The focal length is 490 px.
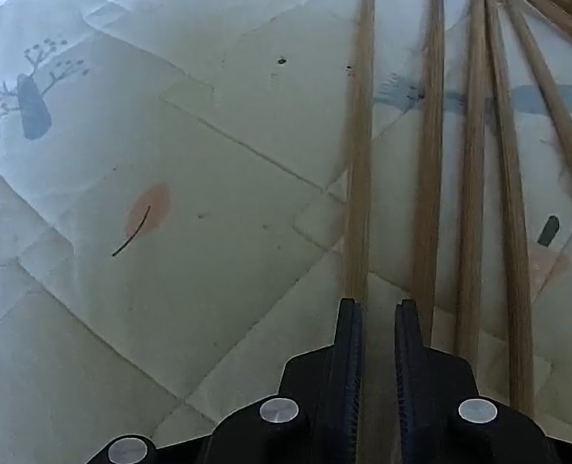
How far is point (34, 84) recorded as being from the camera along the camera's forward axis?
0.630ft

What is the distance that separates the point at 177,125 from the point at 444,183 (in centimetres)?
9.9

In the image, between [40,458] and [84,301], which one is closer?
[40,458]

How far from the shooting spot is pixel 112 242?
0.512 ft

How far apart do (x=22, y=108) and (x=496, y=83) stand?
0.657 feet

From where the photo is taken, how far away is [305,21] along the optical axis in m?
0.201

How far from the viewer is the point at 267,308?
14.4 cm

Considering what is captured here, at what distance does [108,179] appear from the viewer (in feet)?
0.550

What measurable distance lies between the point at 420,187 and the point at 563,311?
6.3 cm

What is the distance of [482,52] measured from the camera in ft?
0.608

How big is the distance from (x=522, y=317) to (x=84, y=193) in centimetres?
15.1

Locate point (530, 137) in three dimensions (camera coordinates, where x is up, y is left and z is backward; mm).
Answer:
(36, -92, -167)

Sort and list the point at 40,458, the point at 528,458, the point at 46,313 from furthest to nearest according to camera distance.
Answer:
the point at 46,313
the point at 40,458
the point at 528,458

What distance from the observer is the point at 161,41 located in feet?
0.652

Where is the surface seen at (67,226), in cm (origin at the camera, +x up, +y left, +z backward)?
(0.0, 7.7, -15.9)

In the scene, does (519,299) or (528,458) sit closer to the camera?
(528,458)

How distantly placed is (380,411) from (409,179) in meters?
0.077

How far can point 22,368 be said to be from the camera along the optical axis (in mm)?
137

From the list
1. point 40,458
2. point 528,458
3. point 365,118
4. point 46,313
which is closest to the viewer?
point 528,458

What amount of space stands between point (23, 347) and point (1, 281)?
26 mm

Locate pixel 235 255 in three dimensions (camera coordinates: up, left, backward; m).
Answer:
(-0.007, 0.016, -0.152)

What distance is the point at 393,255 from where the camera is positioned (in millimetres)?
149
